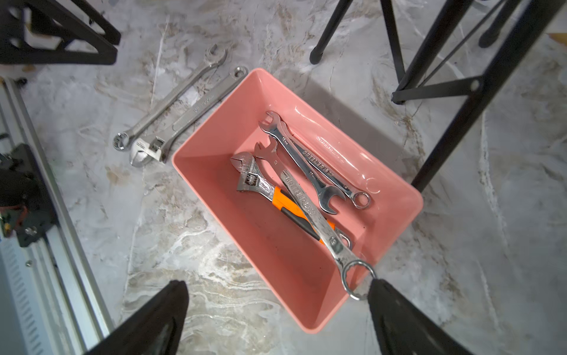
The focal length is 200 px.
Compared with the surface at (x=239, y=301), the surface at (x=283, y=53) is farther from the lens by 8.1 cm.
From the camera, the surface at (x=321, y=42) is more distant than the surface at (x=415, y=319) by 21.5 cm.
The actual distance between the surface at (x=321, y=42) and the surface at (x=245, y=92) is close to 13.1 cm.
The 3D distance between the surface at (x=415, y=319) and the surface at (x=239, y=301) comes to 24.9 cm.
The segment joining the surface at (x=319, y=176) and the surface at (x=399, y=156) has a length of 11.1 cm.
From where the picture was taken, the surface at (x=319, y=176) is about 28.0 cm away.
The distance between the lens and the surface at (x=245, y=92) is 25.7 cm.
